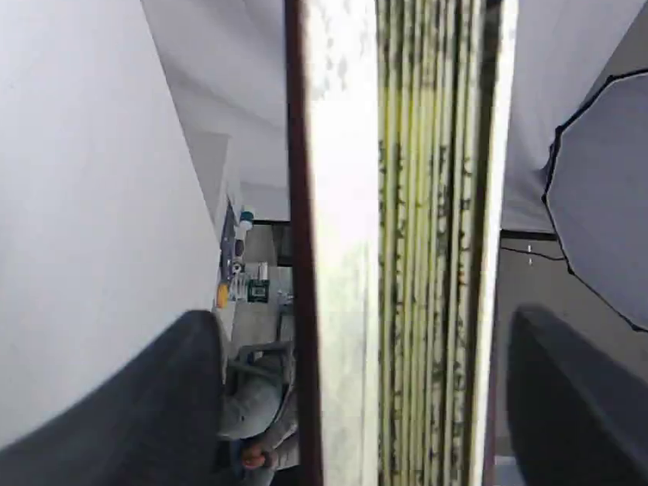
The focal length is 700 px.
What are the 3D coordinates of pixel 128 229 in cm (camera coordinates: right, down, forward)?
(-13.0, -0.9, 47.3)

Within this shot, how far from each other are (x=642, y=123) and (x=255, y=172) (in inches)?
47.60

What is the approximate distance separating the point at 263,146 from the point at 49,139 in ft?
5.478

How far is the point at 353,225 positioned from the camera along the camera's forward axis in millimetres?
120

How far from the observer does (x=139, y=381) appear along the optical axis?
9.3 cm

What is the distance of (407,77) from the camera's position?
0.445 feet

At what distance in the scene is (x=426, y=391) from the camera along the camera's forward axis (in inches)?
6.12

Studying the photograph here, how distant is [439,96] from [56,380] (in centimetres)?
30.6

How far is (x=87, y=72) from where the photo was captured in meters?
0.374

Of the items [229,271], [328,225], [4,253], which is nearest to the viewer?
[328,225]

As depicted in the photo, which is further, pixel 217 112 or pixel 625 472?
pixel 217 112

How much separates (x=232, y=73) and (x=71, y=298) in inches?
55.08

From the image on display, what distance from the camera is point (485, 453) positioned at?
16.7cm

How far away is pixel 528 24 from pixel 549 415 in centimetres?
163.6

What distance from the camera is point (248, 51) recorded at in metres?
1.649

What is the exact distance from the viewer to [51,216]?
1.147ft

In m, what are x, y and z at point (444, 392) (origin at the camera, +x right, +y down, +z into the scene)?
(0.027, 0.033, 0.157)

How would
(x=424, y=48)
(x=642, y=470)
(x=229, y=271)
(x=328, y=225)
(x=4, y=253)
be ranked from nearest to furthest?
(x=642, y=470) < (x=328, y=225) < (x=424, y=48) < (x=4, y=253) < (x=229, y=271)

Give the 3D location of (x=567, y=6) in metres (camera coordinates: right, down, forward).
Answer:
(0.556, -0.541, 1.548)

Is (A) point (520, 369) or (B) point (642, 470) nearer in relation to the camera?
(B) point (642, 470)

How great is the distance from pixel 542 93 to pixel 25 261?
1.745m

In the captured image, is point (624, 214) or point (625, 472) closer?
point (625, 472)

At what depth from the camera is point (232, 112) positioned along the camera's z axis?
1.843 m
